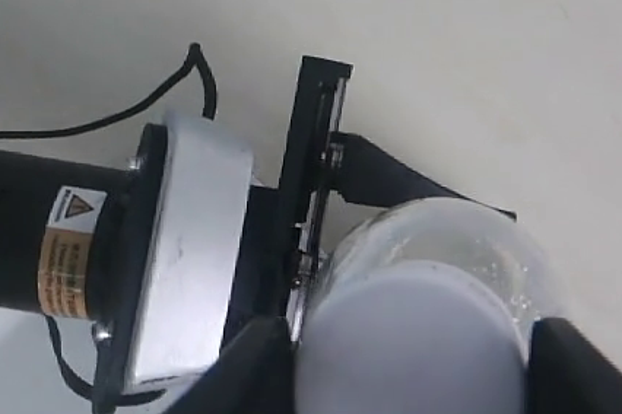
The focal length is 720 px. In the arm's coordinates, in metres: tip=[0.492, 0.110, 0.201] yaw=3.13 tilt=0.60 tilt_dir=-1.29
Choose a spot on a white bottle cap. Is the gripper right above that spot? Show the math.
White bottle cap: pixel (409, 381)
Where the gripper would land: (488, 347)
Gap right in the picture ≈ 0.002 m
Gap up in the picture ≈ 0.000 m
Picture right, in the arm's axes = (cos(yaw), sin(yaw)) = (cos(3.13), sin(3.13)) = (-1.000, 0.012)
Picture up, in the arm's axes = (-sin(yaw), cos(yaw)) = (-0.012, -1.000)
Move = gap right × picture right + gap up × picture up = 0.002 × (-1.000, 0.012) + 0.000 × (-0.012, -1.000) = (-0.002, 0.000) m
Goal = tip + move = (0.492, 0.110) + (-0.002, 0.000) = (0.490, 0.110) m
Distance to move = √((-0.002)² + 0.000²) = 0.002 m
Lined up (within 0.02 m)? 0.002 < 0.02, so yes
